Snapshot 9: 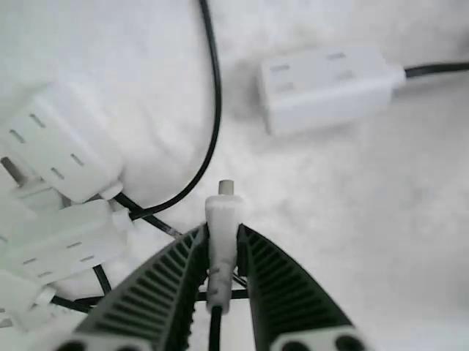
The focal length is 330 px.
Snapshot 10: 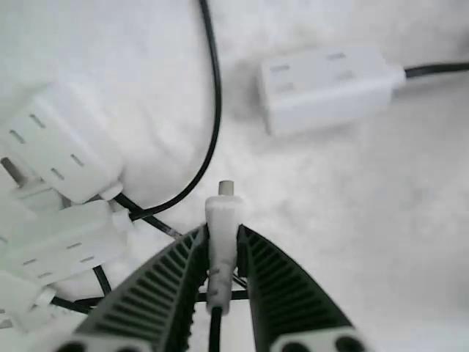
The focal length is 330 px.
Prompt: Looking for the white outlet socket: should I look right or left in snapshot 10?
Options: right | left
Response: right

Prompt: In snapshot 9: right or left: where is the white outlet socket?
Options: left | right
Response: right

